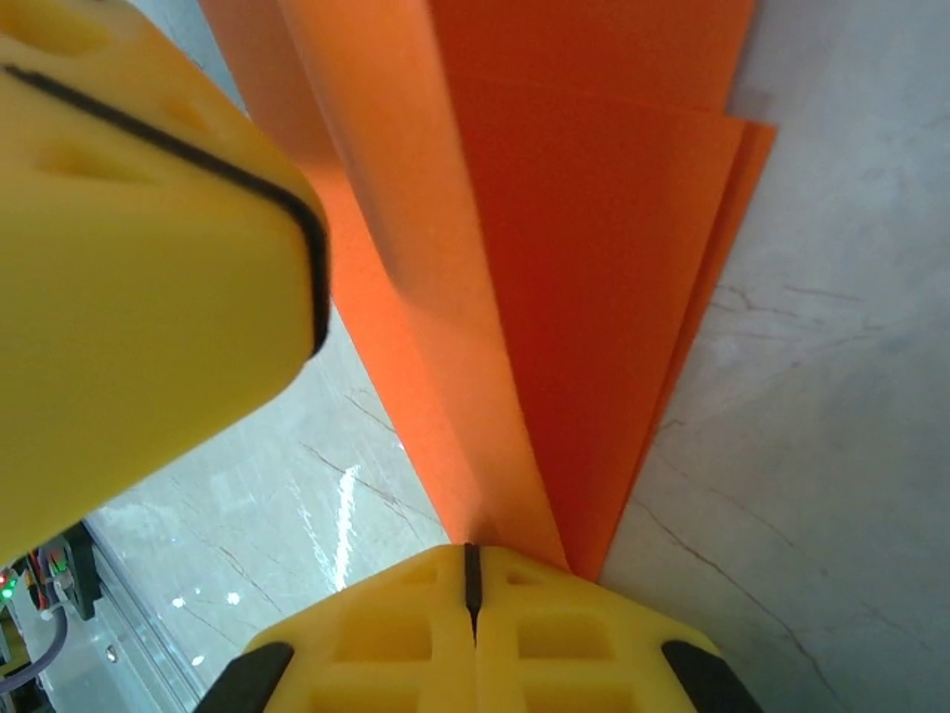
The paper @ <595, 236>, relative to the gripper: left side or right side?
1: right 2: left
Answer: 1: right
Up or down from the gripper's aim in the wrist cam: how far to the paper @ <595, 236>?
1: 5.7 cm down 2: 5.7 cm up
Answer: 2: 5.7 cm up
